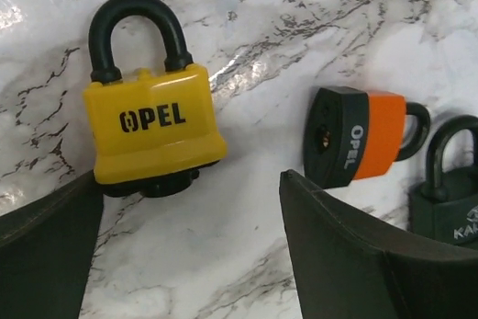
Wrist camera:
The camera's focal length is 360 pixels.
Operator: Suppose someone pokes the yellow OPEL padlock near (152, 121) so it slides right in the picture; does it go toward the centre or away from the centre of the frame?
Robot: Toward the centre.
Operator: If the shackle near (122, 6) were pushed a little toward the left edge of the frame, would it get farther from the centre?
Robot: Yes.
